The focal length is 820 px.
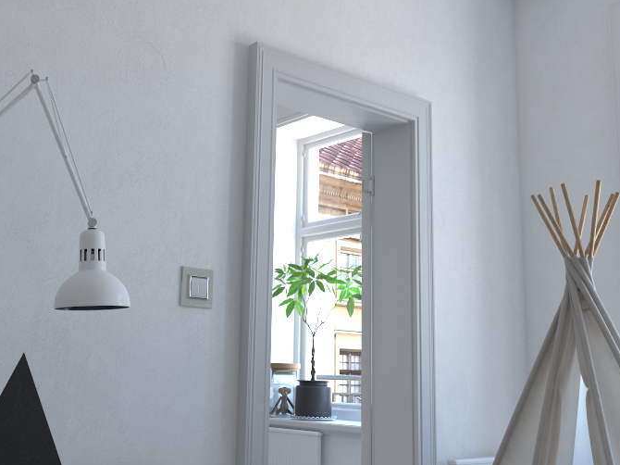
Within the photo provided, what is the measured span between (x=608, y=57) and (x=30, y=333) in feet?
9.17

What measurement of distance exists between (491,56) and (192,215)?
1968mm

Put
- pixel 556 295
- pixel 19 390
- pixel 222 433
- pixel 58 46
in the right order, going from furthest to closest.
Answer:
pixel 556 295 > pixel 222 433 > pixel 58 46 > pixel 19 390

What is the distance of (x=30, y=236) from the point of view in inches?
91.4

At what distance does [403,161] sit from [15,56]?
170cm

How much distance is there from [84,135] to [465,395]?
198cm

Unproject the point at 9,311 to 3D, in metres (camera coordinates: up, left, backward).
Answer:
(-0.22, 0.84, -2.26)

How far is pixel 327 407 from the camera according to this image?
498 cm

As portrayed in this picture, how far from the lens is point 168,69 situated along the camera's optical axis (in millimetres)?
2716

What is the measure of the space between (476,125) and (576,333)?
1273mm

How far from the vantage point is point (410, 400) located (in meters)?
3.29

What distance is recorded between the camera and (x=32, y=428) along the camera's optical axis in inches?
89.2

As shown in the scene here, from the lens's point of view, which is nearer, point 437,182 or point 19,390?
point 19,390

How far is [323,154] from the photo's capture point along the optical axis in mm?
5669

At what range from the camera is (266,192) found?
2875mm

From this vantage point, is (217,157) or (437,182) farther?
(437,182)

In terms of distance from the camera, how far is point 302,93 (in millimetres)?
3127

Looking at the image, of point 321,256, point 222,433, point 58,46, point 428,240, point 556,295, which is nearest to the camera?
point 58,46

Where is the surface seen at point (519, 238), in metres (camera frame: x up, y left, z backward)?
(-0.03, -0.99, -3.95)

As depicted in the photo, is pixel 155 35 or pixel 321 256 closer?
pixel 155 35

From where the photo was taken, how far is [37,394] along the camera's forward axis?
7.50ft

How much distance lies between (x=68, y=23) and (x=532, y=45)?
2.43m

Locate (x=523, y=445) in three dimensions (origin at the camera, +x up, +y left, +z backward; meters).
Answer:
(-0.73, -0.74, -2.91)
